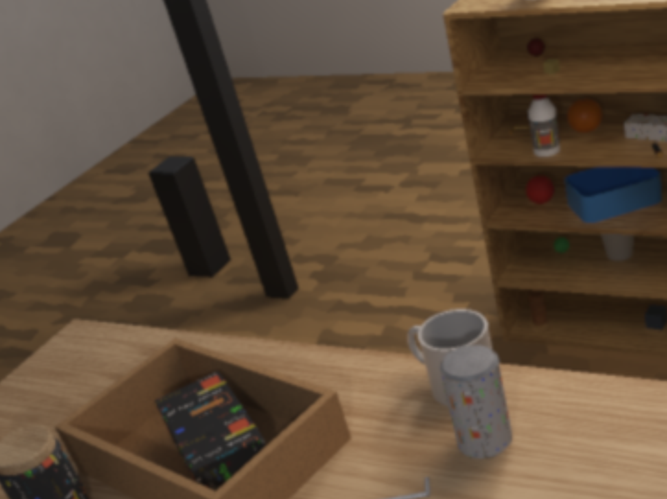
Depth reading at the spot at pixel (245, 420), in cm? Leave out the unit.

114.5

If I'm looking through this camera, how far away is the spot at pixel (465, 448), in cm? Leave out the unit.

107.9

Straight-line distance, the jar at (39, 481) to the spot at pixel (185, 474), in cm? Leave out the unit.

16.8

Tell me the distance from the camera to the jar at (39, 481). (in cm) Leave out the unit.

111.1

